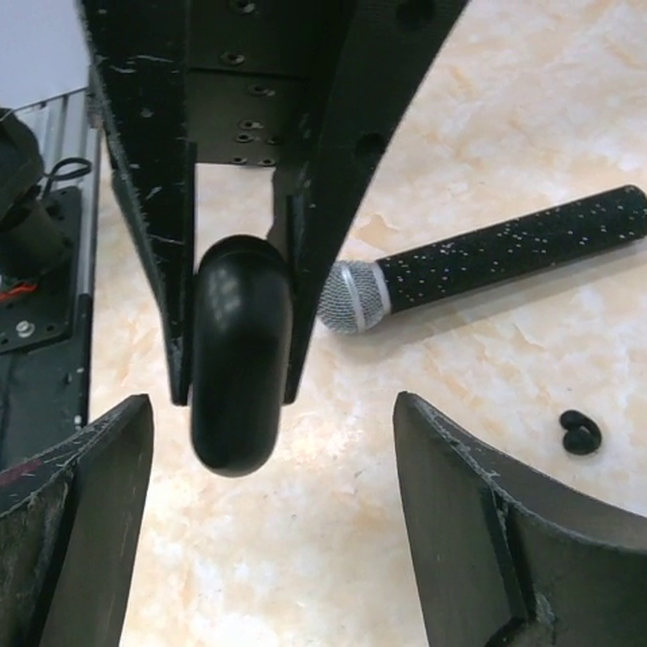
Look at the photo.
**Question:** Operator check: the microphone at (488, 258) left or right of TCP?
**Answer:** right

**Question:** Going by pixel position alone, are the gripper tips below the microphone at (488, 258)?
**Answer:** yes

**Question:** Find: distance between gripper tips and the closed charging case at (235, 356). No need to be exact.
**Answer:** 2 cm

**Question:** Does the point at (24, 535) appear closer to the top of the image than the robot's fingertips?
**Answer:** no

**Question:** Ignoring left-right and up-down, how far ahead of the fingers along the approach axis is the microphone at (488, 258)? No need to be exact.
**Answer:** 21 cm

